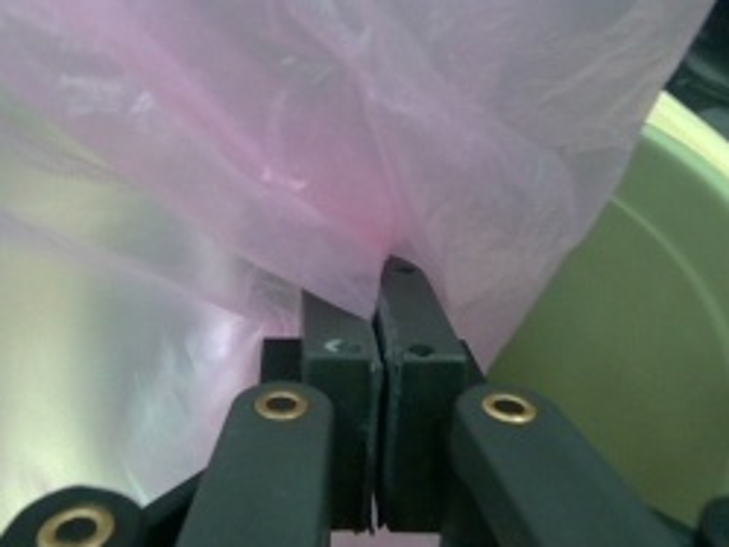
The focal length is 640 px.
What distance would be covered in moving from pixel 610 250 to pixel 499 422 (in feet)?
0.697

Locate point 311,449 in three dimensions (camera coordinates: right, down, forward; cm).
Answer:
(-0.5, 1.7, 6.3)

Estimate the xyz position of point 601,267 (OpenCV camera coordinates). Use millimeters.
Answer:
(95, -3, 270)

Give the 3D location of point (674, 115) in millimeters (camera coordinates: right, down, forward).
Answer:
(256, -132, 556)

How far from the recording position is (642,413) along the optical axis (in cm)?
26.3

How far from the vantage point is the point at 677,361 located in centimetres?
24.3

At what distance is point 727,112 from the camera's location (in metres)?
1.667

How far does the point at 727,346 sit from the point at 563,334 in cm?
8.6

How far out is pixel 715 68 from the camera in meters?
1.687

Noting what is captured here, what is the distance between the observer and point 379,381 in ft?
0.266

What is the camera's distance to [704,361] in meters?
0.230

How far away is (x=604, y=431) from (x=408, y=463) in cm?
23.7

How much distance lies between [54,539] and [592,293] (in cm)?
25.8

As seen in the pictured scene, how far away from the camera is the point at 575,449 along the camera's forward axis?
6.6cm

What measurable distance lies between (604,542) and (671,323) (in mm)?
213

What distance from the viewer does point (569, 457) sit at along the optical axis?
0.065m

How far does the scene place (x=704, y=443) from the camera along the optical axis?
22.1 cm

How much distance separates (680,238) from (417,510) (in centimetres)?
19.1
